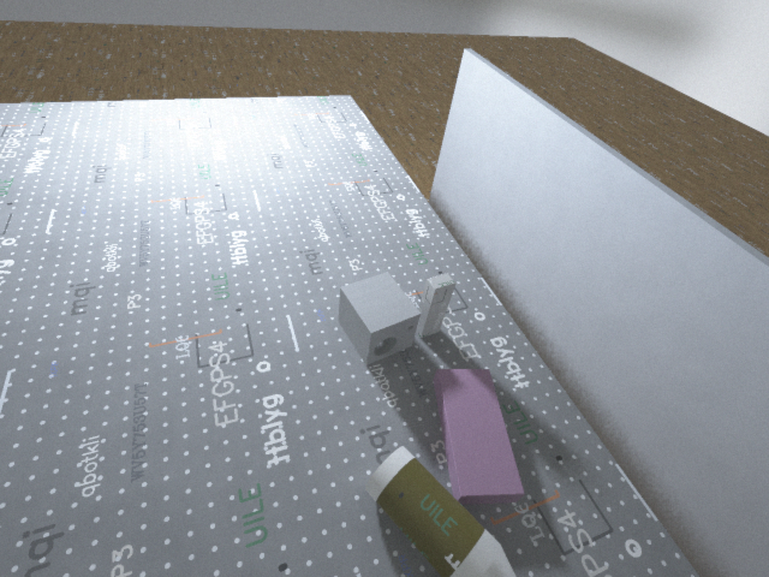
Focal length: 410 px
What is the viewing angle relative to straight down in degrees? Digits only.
44
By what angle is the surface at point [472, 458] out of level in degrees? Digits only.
0
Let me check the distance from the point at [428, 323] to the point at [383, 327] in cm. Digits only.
8
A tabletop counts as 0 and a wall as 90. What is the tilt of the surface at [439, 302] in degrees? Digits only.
90
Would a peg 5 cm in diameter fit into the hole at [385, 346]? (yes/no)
No
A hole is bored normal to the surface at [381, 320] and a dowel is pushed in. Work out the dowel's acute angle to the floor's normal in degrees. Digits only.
0
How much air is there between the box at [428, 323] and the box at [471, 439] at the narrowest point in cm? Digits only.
6
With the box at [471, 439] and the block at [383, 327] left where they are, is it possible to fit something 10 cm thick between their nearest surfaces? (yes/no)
No
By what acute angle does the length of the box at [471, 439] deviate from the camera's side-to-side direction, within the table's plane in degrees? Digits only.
86
